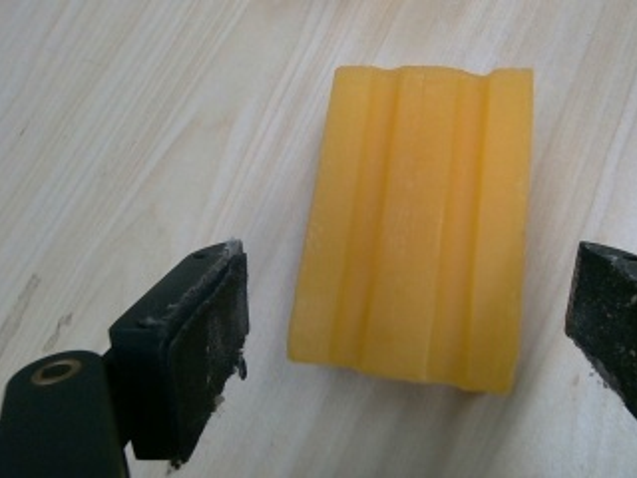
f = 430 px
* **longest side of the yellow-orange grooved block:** 4.0 in.
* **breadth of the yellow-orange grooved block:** 2.7 in.
